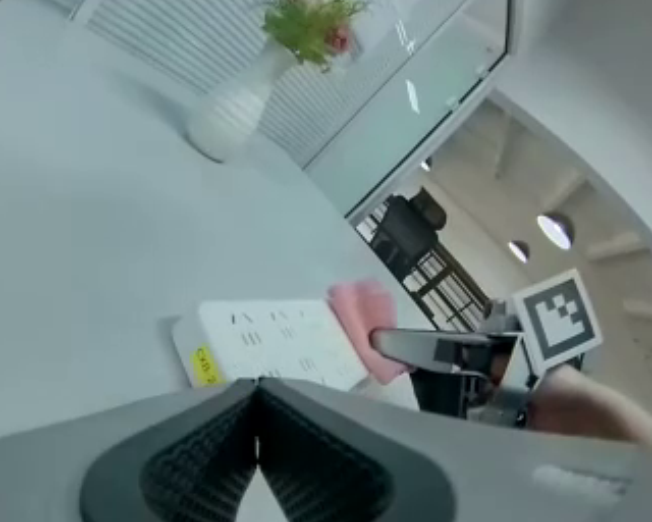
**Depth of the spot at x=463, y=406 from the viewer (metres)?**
Roughly 0.285 m

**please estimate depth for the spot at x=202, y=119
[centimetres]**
Roughly 39.4 cm

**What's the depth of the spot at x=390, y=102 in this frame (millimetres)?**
Roughly 1478 mm

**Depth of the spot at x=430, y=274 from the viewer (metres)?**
Roughly 2.514 m

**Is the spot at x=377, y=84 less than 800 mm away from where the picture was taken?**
No

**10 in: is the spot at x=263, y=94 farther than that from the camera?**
Yes

